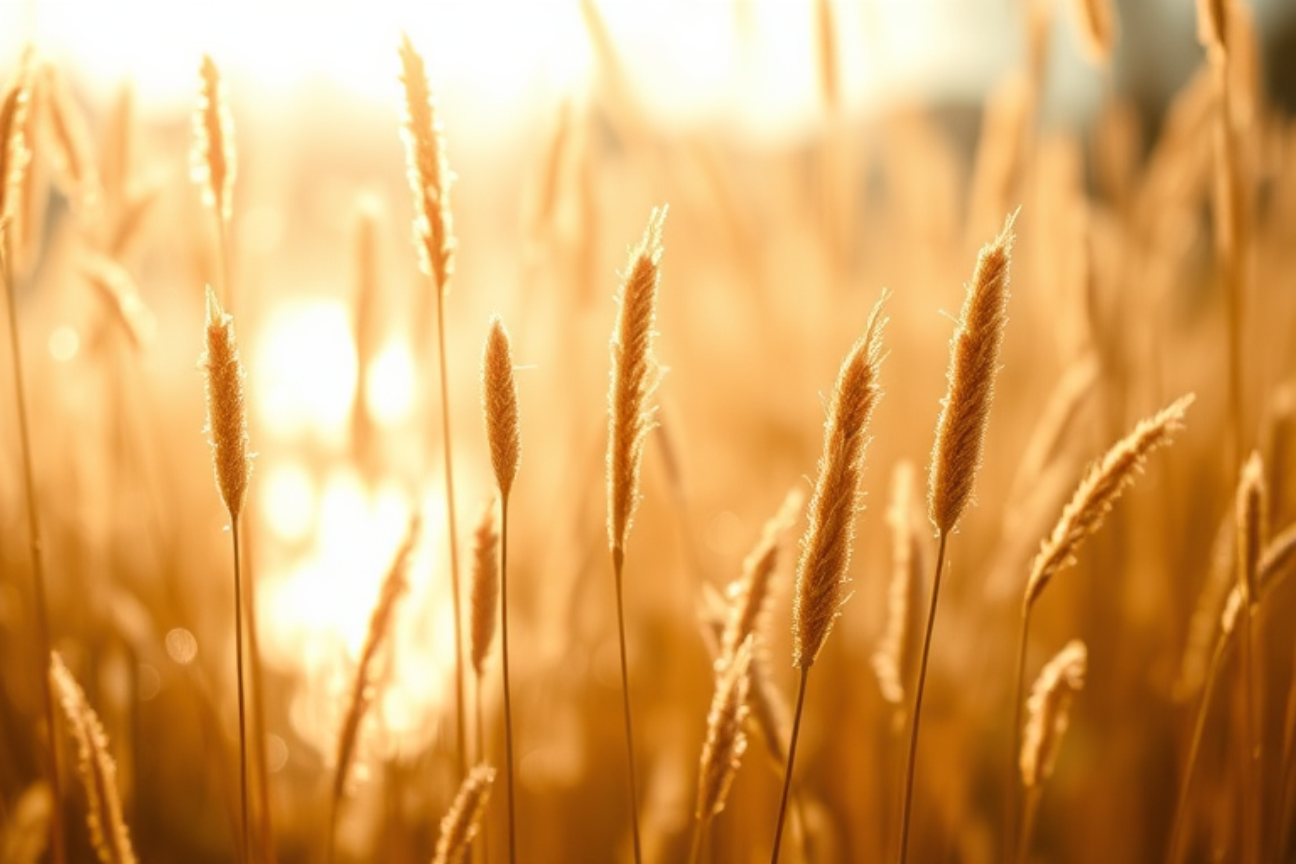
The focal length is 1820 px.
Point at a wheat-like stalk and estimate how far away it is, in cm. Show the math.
Location: (367, 669)
Endpoints: (329, 858), (410, 517)
Span in the image = sqrt((410 - 329)^2 + (858 - 517)^2) = 350 px
True span ≈ 7.8 cm
Depth = focal length * true span / span in the image = 1820 * 7.8 / 350 = 40.6 cm
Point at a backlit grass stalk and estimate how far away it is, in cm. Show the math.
Location: (441, 272)
Endpoints: (405, 39), (466, 773)
Span in the image = sqrt((466 - 405)^2 + (773 - 39)^2) = 737 px
True span ≈ 15.6 cm
Depth = focal length * true span / span in the image = 1820 * 15.6 / 737 = 38.5 cm
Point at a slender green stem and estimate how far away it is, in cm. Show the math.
Location: (453, 544)
Endpoints: (439, 287), (463, 777)
Span in the image = sqrt((463 - 439)^2 + (777 - 287)^2) = 491 px
True span ≈ 11.1 cm
Depth = focal length * true span / span in the image = 1820 * 11.1 / 491 = 41.1 cm
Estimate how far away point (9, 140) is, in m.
0.399
